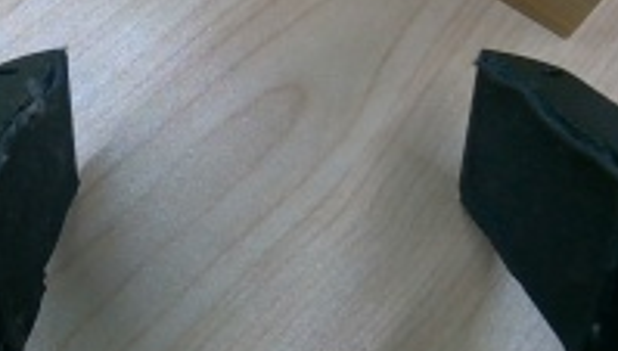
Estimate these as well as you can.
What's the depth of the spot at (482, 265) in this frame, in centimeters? 10.6 centimeters
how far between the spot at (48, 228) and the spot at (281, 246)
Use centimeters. 3.5 centimeters
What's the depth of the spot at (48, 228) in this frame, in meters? 0.083 meters
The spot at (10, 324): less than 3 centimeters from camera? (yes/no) No
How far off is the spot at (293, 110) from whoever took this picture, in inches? 4.4 inches
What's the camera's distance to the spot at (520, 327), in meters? 0.103 meters
